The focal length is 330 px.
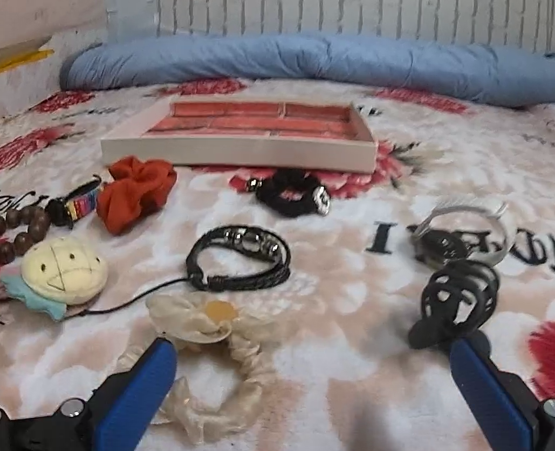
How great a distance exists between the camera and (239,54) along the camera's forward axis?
2.999 ft

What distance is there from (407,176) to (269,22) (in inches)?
46.69

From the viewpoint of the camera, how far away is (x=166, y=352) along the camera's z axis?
10.2cm

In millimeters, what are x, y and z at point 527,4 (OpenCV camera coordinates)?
(1040, -996, 888)

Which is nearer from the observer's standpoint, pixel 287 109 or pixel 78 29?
pixel 287 109

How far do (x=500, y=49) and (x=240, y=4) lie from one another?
102.8 cm

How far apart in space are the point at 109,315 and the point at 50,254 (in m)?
0.05

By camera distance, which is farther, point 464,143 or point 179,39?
point 179,39

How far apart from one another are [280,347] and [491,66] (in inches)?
41.04

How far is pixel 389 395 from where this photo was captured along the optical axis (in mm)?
129

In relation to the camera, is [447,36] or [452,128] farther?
[447,36]

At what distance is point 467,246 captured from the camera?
231mm

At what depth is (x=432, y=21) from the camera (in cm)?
107.4

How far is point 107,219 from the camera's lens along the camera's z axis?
0.25 m

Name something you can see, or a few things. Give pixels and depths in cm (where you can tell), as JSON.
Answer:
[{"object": "black scrunchie", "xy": [295, 194]}, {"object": "orange scrunchie", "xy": [138, 199], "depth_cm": 24.6}, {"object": "cream satin scrunchie", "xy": [209, 372], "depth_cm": 13.7}, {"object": "cream plush clip", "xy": [66, 275], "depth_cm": 16.2}, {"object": "silver bangle", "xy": [467, 232]}, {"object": "black braided bracelet", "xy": [241, 259]}]

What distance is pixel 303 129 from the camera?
0.49 m

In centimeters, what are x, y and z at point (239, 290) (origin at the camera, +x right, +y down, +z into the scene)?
(-2.3, 3.8, 19.4)

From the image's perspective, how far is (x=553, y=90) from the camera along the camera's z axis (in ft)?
2.26
